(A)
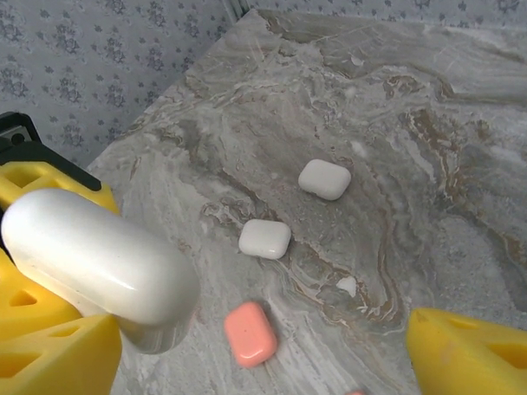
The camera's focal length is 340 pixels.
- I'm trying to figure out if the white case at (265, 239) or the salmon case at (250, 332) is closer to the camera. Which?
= salmon case
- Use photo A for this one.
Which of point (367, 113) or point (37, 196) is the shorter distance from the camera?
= point (37, 196)
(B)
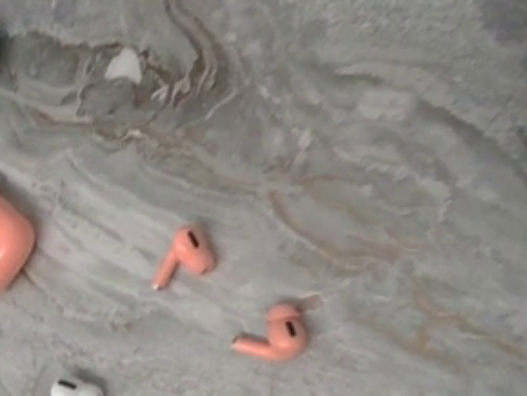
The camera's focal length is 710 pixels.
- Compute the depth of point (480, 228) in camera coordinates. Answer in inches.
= 10.8
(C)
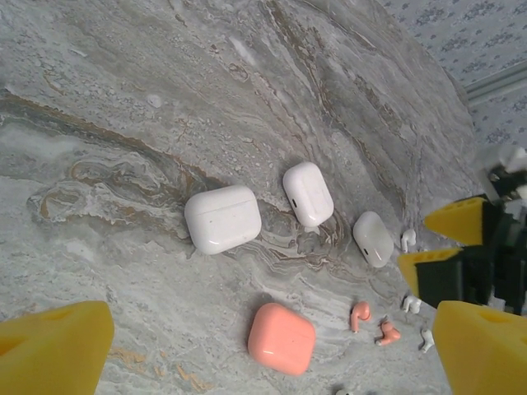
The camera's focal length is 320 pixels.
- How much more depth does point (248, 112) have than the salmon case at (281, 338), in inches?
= 2.1
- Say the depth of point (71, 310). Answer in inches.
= 3.2
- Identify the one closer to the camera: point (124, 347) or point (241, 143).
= point (124, 347)
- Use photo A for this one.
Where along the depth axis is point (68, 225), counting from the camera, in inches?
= 3.4
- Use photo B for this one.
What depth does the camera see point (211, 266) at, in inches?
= 12.0
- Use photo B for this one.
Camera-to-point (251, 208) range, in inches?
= 12.2
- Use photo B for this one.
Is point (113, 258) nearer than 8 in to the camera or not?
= nope
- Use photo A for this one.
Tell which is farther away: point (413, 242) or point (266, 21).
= point (266, 21)
